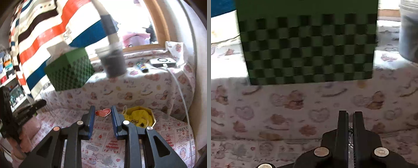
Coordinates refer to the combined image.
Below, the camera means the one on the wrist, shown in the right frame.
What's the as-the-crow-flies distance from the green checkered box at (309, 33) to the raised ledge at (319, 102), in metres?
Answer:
0.124 m
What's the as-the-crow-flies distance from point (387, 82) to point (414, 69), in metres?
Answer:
0.051 m
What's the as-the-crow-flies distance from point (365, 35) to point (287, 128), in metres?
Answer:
0.211 m
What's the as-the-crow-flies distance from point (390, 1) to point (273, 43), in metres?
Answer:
0.222 m
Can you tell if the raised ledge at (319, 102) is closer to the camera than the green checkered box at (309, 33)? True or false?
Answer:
false
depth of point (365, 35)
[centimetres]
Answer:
20.7 cm
